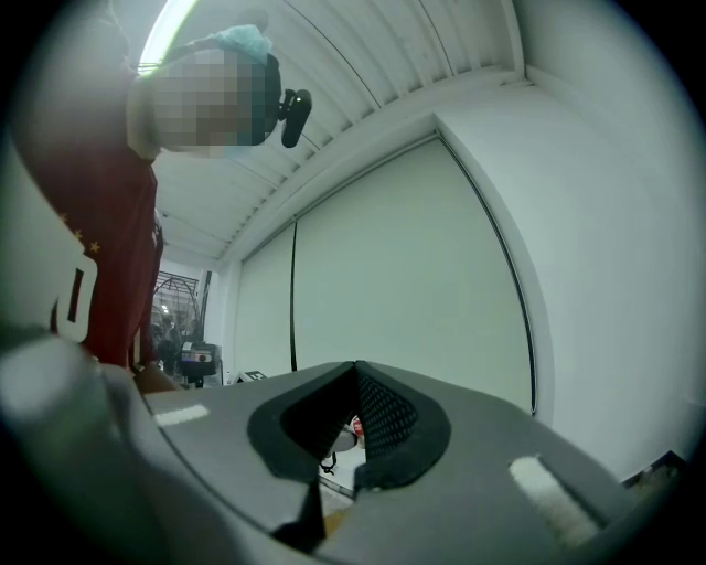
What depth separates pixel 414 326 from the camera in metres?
0.901

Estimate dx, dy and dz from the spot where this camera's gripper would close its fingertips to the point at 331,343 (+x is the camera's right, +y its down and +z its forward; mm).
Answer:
(-176, 439, 1121)

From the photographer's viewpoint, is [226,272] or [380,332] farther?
[226,272]

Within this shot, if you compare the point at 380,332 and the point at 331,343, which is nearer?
the point at 380,332

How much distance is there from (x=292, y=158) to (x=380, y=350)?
6.684 feet

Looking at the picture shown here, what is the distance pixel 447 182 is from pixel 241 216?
2.807m

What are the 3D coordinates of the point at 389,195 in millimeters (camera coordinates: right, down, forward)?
(271, -656, 1211)

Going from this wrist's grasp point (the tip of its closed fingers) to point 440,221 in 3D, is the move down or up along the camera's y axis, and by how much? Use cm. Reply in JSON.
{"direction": "up", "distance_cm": 41.4}

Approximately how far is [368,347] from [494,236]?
0.989 m

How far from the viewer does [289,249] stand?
192.9 centimetres

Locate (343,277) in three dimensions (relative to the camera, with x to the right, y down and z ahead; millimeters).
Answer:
(-92, -17, 1302)

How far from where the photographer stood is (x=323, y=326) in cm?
131.2

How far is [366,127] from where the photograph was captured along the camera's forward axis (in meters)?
1.171

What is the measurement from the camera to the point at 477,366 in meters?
0.656

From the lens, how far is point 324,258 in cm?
149.0

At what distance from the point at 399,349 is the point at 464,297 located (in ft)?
1.522

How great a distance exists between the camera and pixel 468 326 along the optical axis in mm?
732

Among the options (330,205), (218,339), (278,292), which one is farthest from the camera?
(218,339)

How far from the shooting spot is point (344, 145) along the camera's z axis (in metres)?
1.308

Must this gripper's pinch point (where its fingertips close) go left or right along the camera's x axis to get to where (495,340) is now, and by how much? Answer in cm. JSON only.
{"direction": "right", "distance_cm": 68.2}

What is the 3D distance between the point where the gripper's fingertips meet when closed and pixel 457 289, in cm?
88.9

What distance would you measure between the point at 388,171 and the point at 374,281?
97.0cm

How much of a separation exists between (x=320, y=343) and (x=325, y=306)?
1.022 feet

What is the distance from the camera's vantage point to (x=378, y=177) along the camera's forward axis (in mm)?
1330

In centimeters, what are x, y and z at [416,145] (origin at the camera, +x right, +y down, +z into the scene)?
(51.5, -113.6, 113.5)

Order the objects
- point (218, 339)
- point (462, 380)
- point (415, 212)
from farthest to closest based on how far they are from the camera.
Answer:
point (218, 339)
point (415, 212)
point (462, 380)

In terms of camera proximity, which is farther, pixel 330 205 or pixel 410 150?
pixel 330 205
